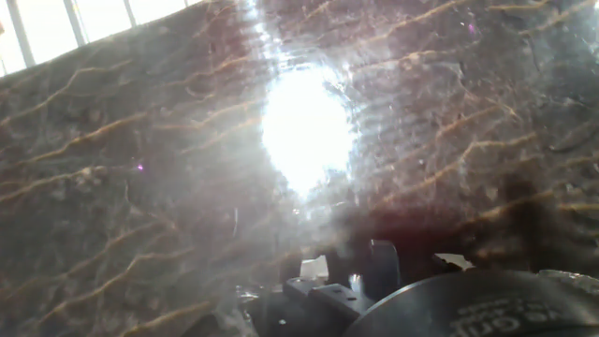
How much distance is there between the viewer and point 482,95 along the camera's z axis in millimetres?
303

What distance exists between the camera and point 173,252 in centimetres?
31.5

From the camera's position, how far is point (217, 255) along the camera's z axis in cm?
31.3

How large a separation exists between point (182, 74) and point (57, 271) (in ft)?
0.58

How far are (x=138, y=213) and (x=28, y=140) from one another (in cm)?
10.3

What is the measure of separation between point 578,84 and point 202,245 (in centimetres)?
29.3

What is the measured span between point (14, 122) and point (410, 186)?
0.998ft

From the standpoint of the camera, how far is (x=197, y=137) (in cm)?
31.6

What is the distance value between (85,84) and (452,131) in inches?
10.84

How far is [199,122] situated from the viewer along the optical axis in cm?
31.7

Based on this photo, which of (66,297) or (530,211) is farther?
(66,297)

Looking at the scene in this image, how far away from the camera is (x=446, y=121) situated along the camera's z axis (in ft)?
1.00

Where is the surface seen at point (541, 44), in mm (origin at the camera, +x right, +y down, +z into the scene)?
(167, -90, 301)

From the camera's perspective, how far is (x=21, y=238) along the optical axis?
1.062 feet

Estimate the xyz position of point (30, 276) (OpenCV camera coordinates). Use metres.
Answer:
(-0.209, 0.080, 0.322)

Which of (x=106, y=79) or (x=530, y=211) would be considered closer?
(x=530, y=211)

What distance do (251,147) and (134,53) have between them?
0.11 metres

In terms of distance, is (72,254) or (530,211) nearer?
(530,211)

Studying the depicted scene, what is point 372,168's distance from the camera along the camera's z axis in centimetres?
30.8

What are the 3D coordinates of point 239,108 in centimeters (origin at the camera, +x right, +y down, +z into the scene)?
(-4.9, -4.7, 31.5)

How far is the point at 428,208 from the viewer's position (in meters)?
0.30
